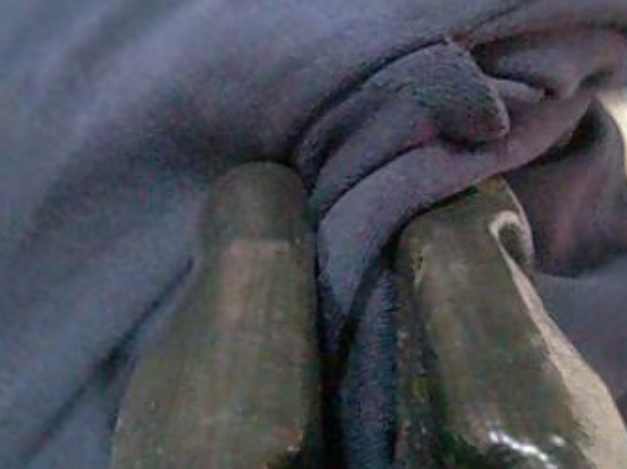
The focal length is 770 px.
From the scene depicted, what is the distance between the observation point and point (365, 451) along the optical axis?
7.6 cm

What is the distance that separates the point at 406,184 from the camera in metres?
0.081

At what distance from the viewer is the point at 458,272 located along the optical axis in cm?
7.2

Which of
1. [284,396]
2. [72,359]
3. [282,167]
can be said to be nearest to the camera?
[284,396]

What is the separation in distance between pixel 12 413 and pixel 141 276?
3.4 centimetres

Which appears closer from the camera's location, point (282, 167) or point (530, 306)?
point (530, 306)

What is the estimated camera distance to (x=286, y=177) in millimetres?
87

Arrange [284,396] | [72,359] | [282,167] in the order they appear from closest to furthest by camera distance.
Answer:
[284,396] → [282,167] → [72,359]

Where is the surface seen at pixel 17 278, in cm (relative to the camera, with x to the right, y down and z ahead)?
(-4.5, 0.7, 11.6)

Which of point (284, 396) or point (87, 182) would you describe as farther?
point (87, 182)

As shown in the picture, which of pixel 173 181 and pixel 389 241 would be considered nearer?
pixel 389 241

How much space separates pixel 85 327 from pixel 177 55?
4.2cm

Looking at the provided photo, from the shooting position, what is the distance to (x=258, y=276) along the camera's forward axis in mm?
69

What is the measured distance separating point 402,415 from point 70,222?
2.46 inches

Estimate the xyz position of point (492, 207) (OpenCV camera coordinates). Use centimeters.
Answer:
(1.9, -0.3, 8.2)

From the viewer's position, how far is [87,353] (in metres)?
0.111

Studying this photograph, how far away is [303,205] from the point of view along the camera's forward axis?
0.083m

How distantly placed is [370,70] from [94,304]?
5.4 cm

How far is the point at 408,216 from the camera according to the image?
8.1 centimetres

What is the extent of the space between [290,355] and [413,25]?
4.2cm

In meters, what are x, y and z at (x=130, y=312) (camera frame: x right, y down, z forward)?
(-0.025, 0.011, 0.105)

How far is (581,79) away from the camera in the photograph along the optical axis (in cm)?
10.4

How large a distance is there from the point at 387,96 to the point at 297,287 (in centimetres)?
2.8
